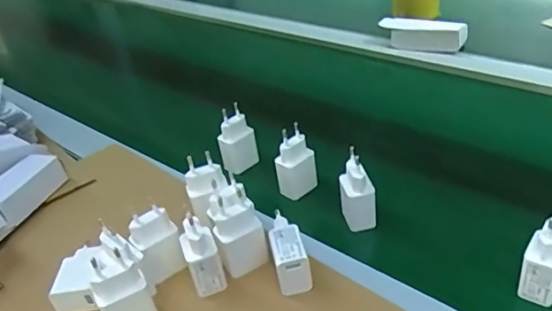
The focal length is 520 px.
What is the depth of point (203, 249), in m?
0.430
